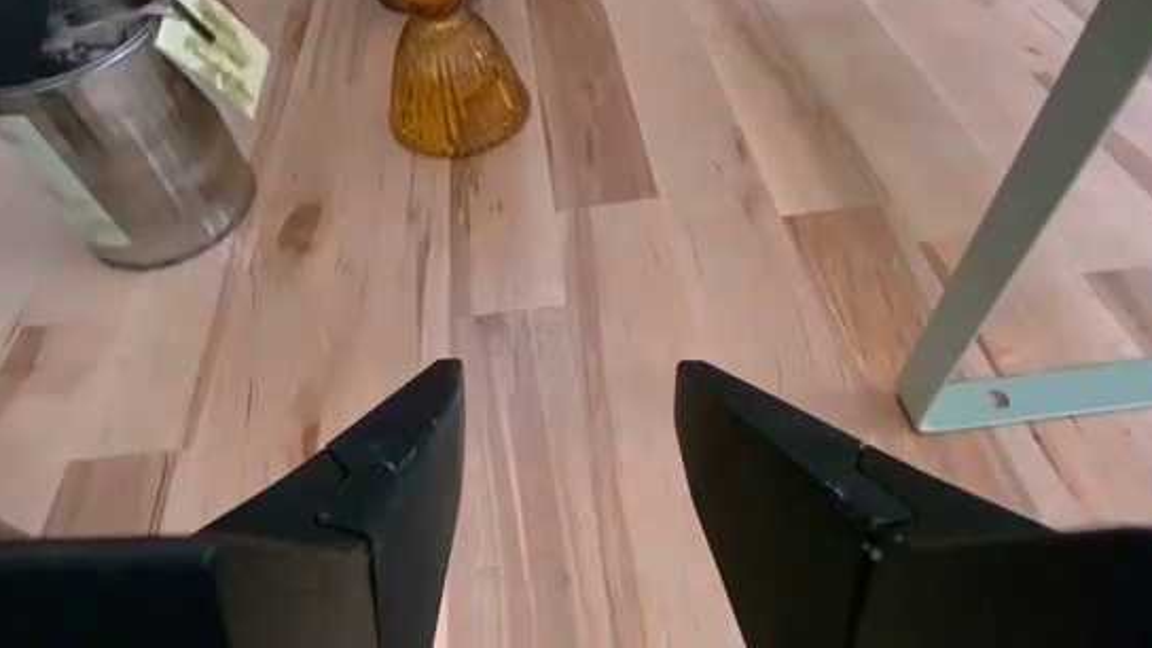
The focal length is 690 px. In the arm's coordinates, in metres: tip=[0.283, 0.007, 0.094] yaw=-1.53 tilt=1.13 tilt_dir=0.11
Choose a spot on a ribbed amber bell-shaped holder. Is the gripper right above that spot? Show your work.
Ribbed amber bell-shaped holder: pixel (458, 94)
Going straight down, the gripper lands at: (615, 612)
Offset right in the image ≈ -0.051 m
Offset up in the image ≈ 0.208 m
Image right, in the arm's axes = (cos(yaw), sin(yaw)) = (cos(-1.53), sin(-1.53)) = (0.041, -0.999)
Image up, in the arm's axes = (-sin(yaw), cos(yaw)) = (0.999, 0.041)
Move = offset right × image right + offset up × image up = -0.051 × (0.041, -0.999) + 0.208 × (0.999, 0.041) = (0.206, 0.059) m
Goal = tip + move = (0.283, 0.007) + (0.206, 0.059) = (0.489, 0.066) m
Distance to move = √(0.206² + 0.059²) = 0.214 m
Lined up (within 0.02 m)? 0.214 ≥ 0.02, so no
